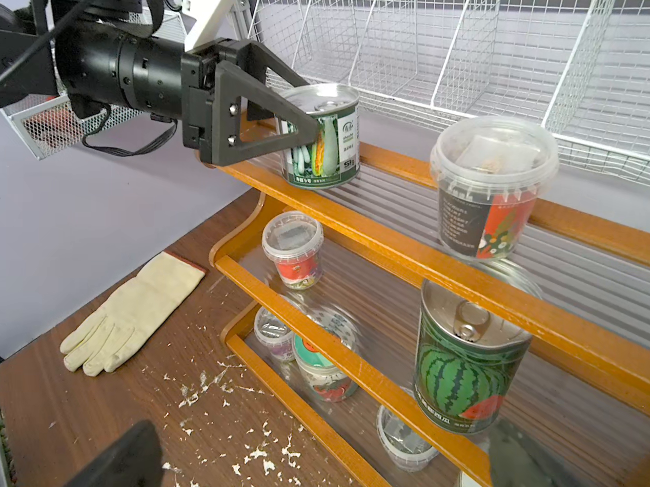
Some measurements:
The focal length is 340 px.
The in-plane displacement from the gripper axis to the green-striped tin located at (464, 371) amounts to 93 millimeters right and 81 millimeters down.
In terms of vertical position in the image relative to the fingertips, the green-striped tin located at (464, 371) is further up.
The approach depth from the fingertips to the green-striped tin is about 107 millimeters.
